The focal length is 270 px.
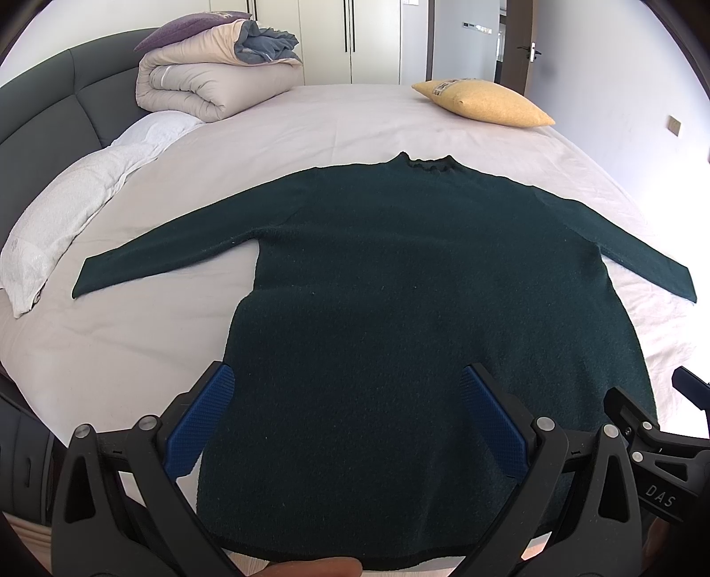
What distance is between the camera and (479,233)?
39.3cm

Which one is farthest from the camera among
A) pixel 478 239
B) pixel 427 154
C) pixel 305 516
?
pixel 427 154

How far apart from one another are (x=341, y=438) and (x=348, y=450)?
13 mm

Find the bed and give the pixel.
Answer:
(337, 116)

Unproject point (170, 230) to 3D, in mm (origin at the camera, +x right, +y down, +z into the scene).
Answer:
(-319, -97, 412)

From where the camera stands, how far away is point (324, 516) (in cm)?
16.3

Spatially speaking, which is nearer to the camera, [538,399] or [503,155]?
[538,399]

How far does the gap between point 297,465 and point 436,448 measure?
0.405 feet

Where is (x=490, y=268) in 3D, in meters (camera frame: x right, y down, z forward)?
(0.201, -0.021, 0.345)

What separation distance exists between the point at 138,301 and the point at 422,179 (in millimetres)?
548

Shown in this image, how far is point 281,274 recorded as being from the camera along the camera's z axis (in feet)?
1.139

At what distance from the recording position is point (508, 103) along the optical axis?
0.773 meters

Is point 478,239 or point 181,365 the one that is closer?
point 181,365

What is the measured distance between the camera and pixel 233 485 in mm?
176

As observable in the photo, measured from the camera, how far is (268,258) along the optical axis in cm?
36.6

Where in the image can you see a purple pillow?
(186, 33)

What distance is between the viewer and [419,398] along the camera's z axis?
0.237m

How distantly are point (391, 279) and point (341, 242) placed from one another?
9.4cm

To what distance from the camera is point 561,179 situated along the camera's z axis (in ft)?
1.910

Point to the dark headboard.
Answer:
(58, 106)
